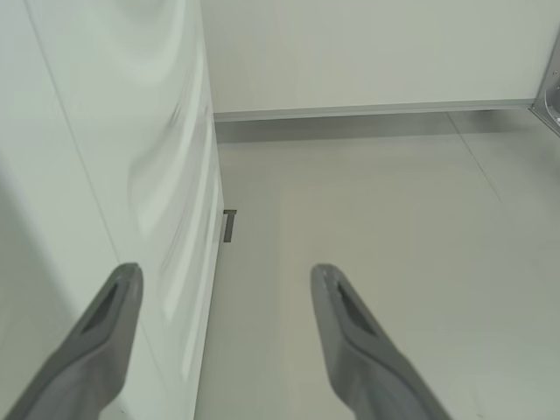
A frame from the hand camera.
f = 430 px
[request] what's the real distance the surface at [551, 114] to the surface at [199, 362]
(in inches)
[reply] 29.2 in
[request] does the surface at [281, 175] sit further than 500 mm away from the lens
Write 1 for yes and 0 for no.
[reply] 1
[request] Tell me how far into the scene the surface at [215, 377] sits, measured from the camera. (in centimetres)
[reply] 46.9 cm
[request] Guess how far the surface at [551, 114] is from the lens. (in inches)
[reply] 33.4 in
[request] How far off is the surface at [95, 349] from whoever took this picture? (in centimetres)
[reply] 7.5 cm
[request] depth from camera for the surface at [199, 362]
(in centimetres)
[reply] 46.9 cm
